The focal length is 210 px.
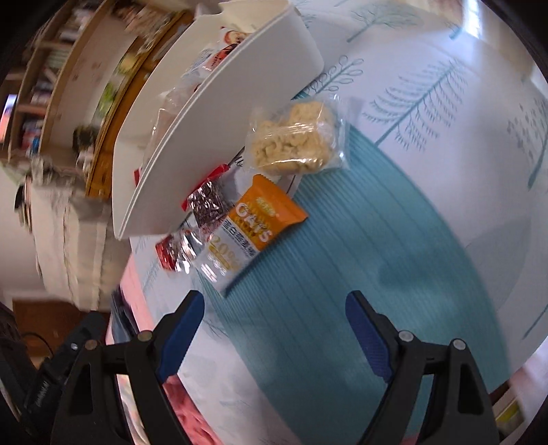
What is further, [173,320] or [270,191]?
[270,191]

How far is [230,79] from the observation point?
13.2cm

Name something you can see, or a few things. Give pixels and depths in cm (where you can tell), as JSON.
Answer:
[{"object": "white bin", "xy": [219, 137], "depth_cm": 18.3}, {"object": "teal ribbed mat", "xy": [360, 257], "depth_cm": 14.4}, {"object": "red wrapped snack", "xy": [171, 250], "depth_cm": 24.2}, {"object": "clear wrapper", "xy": [207, 205]}]

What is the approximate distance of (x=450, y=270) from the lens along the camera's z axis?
10.5cm

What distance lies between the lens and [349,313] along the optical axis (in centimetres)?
10.6

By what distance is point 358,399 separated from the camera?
130 millimetres

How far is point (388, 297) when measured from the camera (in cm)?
13.0

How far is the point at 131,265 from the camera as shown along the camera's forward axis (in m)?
0.720

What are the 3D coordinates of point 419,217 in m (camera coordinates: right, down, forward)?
(0.100, -0.013, 0.120)

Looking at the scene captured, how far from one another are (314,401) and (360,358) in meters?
0.070

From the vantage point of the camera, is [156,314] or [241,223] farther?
[156,314]

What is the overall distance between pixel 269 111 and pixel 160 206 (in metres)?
0.159

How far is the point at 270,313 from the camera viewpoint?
18.4 cm

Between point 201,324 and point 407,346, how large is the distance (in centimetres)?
24.0

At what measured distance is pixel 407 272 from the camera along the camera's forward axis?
0.406ft

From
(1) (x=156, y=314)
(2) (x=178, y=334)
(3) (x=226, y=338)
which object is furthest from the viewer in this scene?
(1) (x=156, y=314)

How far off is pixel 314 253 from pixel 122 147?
39.8 cm

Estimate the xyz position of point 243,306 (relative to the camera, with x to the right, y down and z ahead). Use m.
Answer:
(-0.033, 0.071, 0.202)
